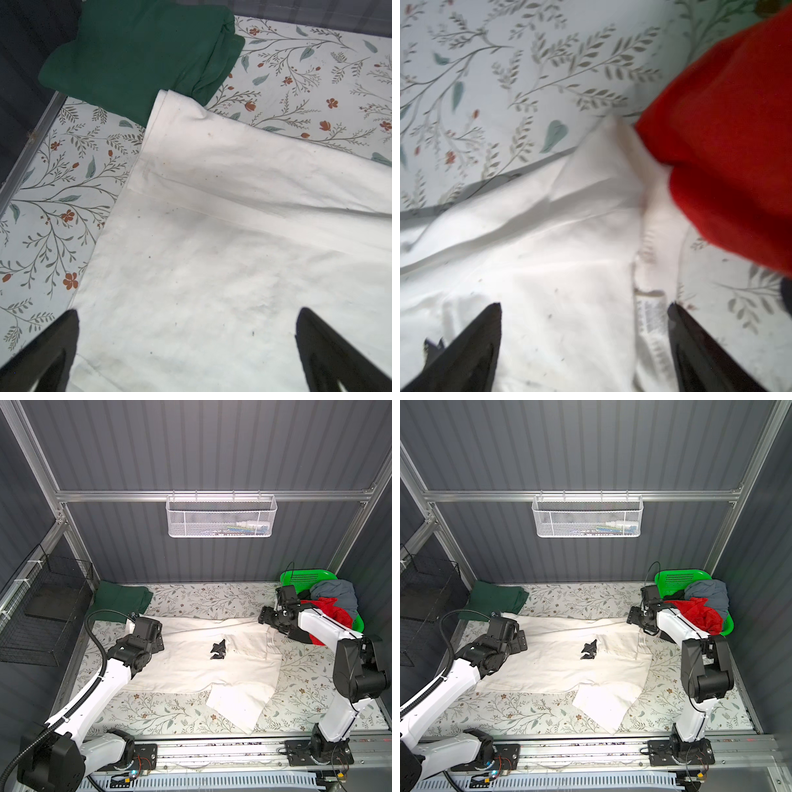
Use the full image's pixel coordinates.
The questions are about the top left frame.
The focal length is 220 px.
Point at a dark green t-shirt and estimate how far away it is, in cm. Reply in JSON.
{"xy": [137, 57], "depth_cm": 30.6}
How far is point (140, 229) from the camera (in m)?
0.273
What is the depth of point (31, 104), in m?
0.374
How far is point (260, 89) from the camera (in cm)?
33.4
